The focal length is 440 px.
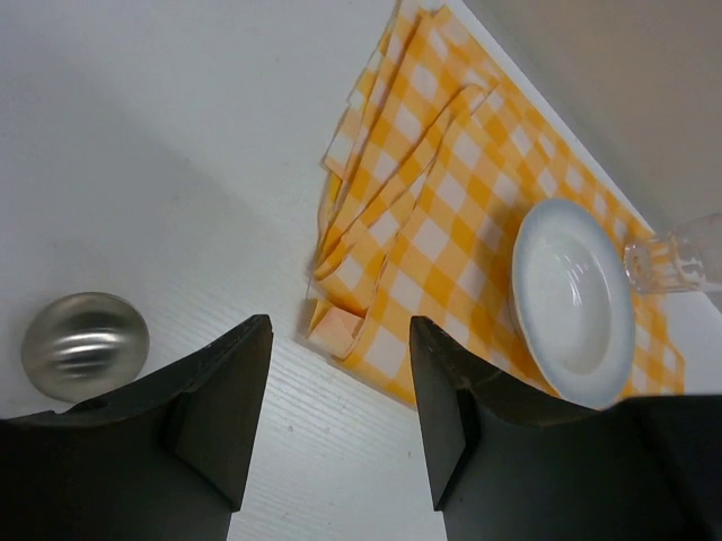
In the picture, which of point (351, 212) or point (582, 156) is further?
point (582, 156)

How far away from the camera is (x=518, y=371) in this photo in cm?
35.6

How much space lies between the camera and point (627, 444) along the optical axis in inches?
1.55

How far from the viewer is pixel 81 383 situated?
187mm

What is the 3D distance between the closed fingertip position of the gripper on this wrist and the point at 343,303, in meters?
0.125

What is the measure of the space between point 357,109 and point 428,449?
269mm

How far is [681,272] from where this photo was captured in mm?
474

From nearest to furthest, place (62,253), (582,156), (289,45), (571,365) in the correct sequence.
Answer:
(62,253), (289,45), (571,365), (582,156)

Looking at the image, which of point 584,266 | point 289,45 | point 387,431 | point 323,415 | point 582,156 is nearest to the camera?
point 323,415

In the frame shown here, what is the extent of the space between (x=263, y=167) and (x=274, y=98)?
0.172 feet

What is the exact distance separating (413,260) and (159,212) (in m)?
0.169

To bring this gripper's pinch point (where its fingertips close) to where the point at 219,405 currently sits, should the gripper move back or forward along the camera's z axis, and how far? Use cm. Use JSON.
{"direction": "back", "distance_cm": 5.4}

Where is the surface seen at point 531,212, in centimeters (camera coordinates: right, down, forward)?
(13.7, -5.3, 36.0)

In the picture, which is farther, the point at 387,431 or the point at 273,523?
the point at 387,431

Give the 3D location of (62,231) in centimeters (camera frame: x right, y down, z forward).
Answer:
(-14.4, -2.2, 20.9)

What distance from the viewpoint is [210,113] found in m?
0.265

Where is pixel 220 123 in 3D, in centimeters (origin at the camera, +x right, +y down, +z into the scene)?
(-8.7, -9.3, 26.7)

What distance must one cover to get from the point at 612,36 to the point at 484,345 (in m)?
0.351

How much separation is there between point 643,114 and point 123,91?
52.0 cm

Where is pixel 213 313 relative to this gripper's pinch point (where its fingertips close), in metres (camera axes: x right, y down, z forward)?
(-0.076, 0.004, 0.091)

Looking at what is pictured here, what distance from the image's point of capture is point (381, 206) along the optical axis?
12.30 inches

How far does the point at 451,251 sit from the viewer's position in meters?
0.341

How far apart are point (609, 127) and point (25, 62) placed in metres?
0.557

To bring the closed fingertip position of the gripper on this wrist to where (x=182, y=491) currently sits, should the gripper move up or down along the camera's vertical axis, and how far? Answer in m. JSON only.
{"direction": "down", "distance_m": 0.021}

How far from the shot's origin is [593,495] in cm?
4.5

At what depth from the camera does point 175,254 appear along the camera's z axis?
236mm
